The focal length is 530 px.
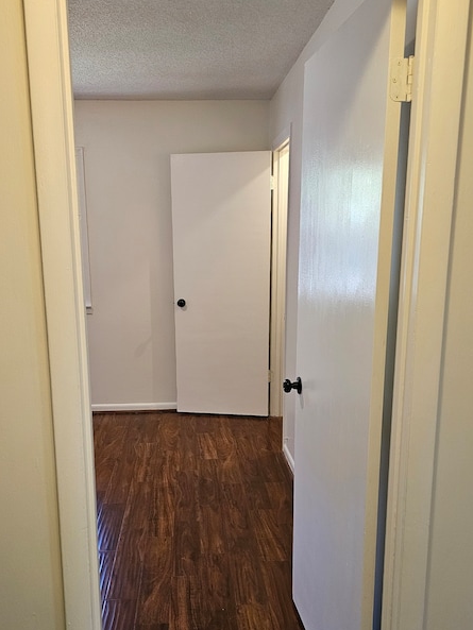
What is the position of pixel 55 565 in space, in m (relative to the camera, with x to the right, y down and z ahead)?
(-0.43, 0.59, 1.20)

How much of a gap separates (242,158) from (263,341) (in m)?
1.36

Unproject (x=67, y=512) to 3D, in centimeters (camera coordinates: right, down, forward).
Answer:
(-39, 46, 117)

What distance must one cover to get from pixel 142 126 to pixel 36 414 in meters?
3.44

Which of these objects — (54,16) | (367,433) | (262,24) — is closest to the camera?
(54,16)

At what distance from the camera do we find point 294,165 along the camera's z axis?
10.4ft

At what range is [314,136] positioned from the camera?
5.91 ft

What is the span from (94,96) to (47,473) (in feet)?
11.5

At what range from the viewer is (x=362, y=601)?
4.46ft

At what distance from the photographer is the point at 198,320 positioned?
4.15 metres

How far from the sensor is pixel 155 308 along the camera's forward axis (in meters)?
4.32

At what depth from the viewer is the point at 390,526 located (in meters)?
1.26

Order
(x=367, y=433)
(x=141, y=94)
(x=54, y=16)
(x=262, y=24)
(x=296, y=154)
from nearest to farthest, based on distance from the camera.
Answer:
(x=54, y=16), (x=367, y=433), (x=262, y=24), (x=296, y=154), (x=141, y=94)

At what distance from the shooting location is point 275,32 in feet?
9.04

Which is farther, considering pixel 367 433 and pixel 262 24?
pixel 262 24

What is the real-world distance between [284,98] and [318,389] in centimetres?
248

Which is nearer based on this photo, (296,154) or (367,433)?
(367,433)

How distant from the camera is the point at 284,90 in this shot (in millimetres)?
3587

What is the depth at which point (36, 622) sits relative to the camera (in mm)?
1205

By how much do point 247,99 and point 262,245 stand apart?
1.12 meters

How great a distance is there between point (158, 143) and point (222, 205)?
28.3 inches

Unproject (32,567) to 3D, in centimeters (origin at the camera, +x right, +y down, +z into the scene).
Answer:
(-48, 60, 119)

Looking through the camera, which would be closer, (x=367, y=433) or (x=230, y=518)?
(x=367, y=433)
